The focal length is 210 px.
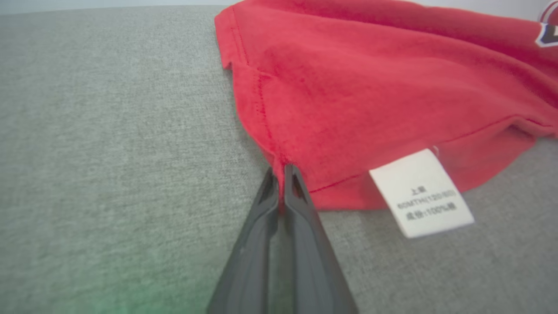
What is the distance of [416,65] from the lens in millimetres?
128

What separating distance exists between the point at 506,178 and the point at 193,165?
0.17 m

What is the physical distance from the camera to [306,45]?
128 mm

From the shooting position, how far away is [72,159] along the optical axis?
0.266 ft

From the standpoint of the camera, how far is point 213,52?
126mm

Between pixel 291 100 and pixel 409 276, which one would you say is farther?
pixel 291 100

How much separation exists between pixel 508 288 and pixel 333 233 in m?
0.09

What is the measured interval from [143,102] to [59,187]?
4.9 centimetres

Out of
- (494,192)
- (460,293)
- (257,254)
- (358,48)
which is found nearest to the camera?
(257,254)

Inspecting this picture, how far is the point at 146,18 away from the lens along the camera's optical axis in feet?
0.45

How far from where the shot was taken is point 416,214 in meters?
0.08

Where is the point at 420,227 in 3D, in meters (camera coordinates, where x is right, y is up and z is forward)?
(0.050, -0.022, 0.074)

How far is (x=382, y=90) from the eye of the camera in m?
0.11

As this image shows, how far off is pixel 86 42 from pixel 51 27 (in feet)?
0.11

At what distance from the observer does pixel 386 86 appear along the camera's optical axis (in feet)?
0.36

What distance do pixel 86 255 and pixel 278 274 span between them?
65 millimetres

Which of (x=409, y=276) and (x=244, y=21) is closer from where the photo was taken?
(x=409, y=276)

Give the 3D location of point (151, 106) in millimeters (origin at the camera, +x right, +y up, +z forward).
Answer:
(-61, 29, 99)

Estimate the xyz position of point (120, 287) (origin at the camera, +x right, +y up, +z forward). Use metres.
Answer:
(-0.051, -0.039, 0.065)

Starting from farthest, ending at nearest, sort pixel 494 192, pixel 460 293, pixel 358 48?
1. pixel 358 48
2. pixel 494 192
3. pixel 460 293

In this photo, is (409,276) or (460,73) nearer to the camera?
(409,276)

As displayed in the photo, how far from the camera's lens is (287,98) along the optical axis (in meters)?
0.12

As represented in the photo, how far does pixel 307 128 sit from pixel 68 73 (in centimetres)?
12.6
